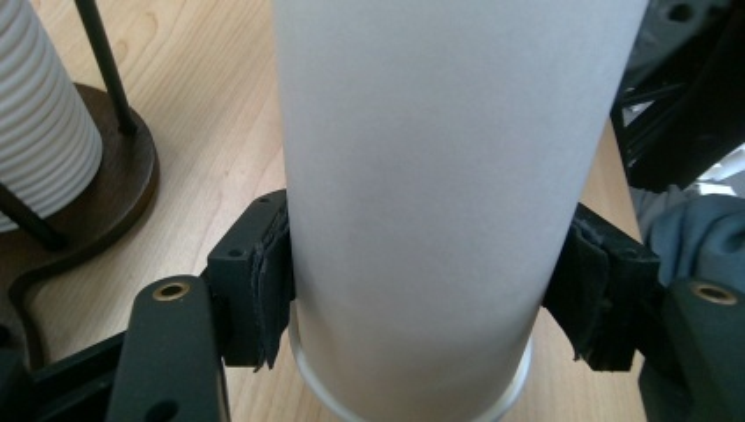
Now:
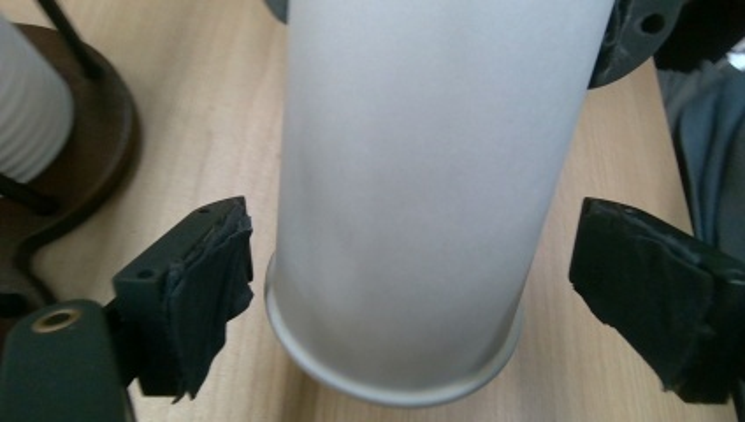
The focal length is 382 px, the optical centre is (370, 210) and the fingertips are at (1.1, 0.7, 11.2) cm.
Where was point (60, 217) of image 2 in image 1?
[66, 254]
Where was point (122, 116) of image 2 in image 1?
[144, 170]
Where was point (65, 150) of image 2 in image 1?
[86, 192]
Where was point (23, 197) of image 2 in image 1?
[39, 230]
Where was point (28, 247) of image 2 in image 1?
[27, 279]
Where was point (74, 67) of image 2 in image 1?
[112, 123]
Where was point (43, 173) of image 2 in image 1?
[60, 211]
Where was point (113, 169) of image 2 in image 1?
[126, 216]
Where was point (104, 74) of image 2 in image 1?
[137, 132]
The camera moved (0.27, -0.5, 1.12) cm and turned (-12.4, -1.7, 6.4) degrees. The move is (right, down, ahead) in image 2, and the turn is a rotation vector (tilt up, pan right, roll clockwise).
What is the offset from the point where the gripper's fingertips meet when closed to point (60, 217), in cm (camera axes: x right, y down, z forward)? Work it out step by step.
In image 1: (66, 254)
Lens distortion: small
Corrected for the turn = (66, 254) rotated by (12.4, 1.7, -6.4) degrees = (89, 203)
Shift in x = 89 − 60 = 29 px
Pixels from centre = 89 − 370 = -281 px
Depth = (focal length × move right − pixels from centre × move ahead) / shift = (382 × 0.27 − (-281) × 1.12) / 29 = (103.14 − (-314.72)) / 29 = 417.86 / 29 = 14.4 cm
Right of the camera = (x − centre x) × depth / focal length = (60 − 370) × 14.4 / 382 = -11.7 cm
Down from the camera = (y − centre y) × depth / focal length = (217 − 210) × 14.4 / 382 = 0.3 cm
Offset = (right, down, depth) − fingertips = (-11.7, 0.3, 14.4) − (1.1, 0.7, 11.2) = (-12.8, -0.4, 3.2) cm
Between the fingers? no
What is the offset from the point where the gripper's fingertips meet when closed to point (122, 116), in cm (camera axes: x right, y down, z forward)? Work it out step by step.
In image 1: (144, 170)
Lens distortion: small
Corrected for the turn = (144, 170) rotated by (12.4, 1.7, -6.4) degrees = (143, 111)
Shift in x = 143 − 122 = 21 px
Pixels from centre = 143 − 370 = -227 px
Depth = (focal length × move right − pixels from centre × move ahead) / shift = (382 × 0.27 − (-227) × 1.12) / 21 = (103.14 − (-254.24)) / 21 = 357.38 / 21 = 17.0 cm
Right of the camera ≈ -11.2 cm
Down from the camera ≈ -4.2 cm
Offset = (right, down, depth) − fingertips = (-11.2, -4.2, 17.0) − (1.1, 0.7, 11.2) = (-12.3, -4.9, 5.8) cm
Between the fingers? no
